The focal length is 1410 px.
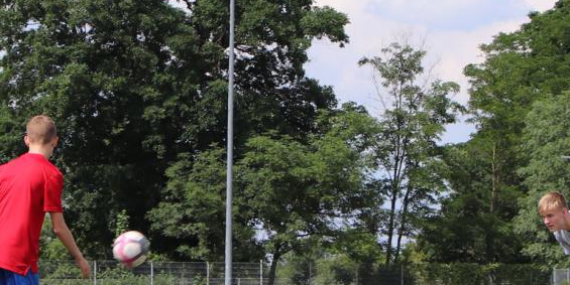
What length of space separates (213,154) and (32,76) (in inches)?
325

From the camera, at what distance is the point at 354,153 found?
55929mm

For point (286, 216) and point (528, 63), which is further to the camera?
point (528, 63)

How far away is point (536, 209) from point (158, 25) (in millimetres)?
18061

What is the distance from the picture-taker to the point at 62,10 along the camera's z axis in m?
54.7

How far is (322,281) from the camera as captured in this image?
52.6 metres

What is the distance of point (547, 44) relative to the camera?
66507 mm

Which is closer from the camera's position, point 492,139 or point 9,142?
point 9,142

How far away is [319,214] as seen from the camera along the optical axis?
183 feet

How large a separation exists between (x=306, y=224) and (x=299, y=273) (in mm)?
3171

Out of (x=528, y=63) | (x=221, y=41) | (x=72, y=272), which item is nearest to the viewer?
(x=72, y=272)

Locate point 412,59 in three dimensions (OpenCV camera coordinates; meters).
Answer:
(5.52, -3.59, 61.22)

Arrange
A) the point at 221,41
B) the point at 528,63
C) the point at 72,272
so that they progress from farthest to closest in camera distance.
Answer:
the point at 528,63 > the point at 221,41 > the point at 72,272

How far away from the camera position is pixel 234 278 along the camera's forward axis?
163 feet

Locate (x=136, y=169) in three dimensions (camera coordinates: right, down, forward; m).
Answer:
(-5.92, 1.09, 56.32)

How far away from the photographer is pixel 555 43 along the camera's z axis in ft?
219

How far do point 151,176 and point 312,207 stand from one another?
6.66 metres

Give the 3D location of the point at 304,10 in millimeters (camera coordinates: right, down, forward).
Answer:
(769, -5291, 56618)

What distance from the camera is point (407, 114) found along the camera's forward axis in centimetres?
6046

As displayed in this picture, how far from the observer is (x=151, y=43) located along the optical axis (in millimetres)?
55813

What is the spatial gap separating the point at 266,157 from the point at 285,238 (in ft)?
10.4

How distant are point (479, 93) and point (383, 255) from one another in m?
11.5

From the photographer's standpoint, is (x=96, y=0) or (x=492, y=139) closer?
(x=96, y=0)
